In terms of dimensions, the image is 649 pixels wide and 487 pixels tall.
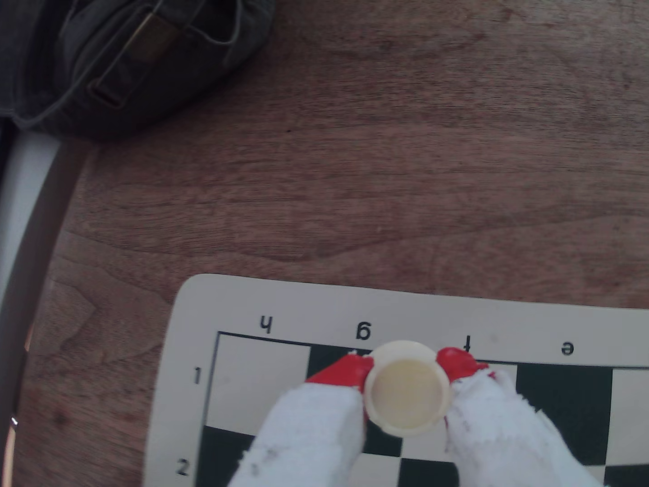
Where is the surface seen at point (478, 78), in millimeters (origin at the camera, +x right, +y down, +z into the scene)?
(69, -76, 236)

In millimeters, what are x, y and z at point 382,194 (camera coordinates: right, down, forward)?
(23, -20, 222)

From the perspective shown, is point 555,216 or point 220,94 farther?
point 220,94

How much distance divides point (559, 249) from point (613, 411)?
6.7cm

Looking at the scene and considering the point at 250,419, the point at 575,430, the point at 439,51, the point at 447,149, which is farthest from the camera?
the point at 439,51

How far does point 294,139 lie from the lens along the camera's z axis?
24.1 centimetres

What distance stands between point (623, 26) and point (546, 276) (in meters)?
0.15

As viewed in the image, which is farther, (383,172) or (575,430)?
(383,172)

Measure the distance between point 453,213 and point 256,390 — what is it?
0.10 meters

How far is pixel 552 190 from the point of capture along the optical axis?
209mm

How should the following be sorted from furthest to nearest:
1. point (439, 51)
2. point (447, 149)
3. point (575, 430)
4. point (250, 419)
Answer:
point (439, 51) > point (447, 149) > point (250, 419) > point (575, 430)

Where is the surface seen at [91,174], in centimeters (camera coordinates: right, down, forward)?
(-12.1, -3.6, 25.8)

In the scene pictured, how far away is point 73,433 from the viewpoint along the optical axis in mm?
206

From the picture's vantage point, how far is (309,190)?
0.23 metres

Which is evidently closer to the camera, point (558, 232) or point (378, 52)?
point (558, 232)

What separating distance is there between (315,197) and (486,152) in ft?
0.24

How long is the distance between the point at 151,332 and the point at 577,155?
19.3 cm

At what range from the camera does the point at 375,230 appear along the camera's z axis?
0.22 m

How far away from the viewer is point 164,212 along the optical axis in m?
0.24

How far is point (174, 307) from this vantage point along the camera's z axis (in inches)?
8.60

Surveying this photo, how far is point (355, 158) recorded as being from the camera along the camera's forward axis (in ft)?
0.76

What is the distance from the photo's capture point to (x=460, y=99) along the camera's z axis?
9.21 inches

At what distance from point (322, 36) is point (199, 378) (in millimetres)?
173
